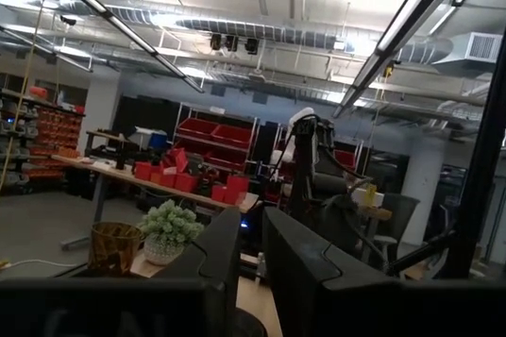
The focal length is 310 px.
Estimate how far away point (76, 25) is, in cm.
475.3
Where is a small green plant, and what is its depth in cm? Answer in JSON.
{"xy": [168, 220], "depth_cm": 71.5}
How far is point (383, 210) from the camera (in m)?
2.206
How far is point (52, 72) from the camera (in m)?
5.160
